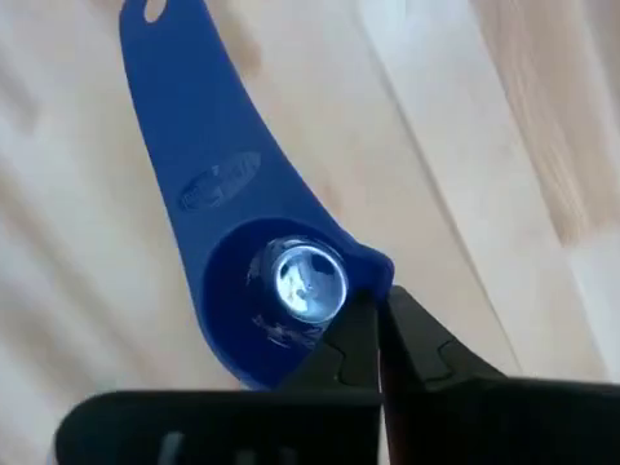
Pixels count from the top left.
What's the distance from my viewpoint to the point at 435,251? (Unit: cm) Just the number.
19.7
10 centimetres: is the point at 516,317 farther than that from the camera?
yes
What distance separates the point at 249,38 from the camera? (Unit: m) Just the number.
0.166
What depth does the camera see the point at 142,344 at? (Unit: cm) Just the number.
20.5
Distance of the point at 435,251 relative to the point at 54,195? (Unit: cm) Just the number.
16.9
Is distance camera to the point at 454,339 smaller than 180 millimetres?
yes
